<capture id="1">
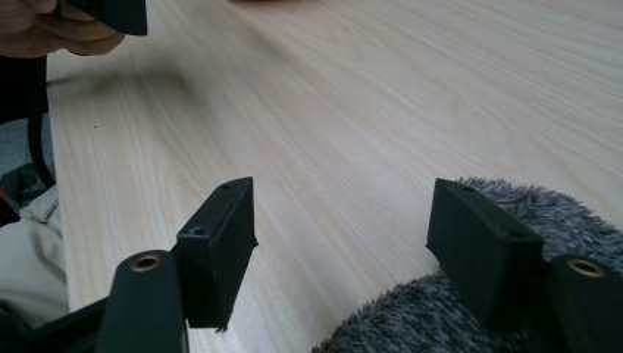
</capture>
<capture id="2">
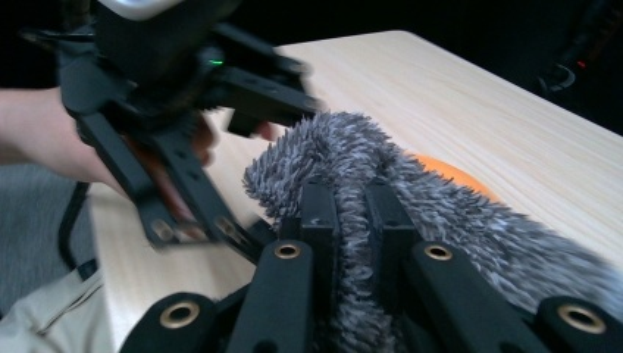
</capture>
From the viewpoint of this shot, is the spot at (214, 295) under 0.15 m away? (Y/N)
N
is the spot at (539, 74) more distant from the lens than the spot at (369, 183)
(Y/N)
Y
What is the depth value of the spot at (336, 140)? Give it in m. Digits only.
0.109
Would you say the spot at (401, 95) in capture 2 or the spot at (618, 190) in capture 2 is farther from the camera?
spot at (401, 95) in capture 2
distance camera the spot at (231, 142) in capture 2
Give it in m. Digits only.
0.344
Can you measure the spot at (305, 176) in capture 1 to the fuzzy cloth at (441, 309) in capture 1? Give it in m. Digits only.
0.110
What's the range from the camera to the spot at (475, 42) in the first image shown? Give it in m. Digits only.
0.252
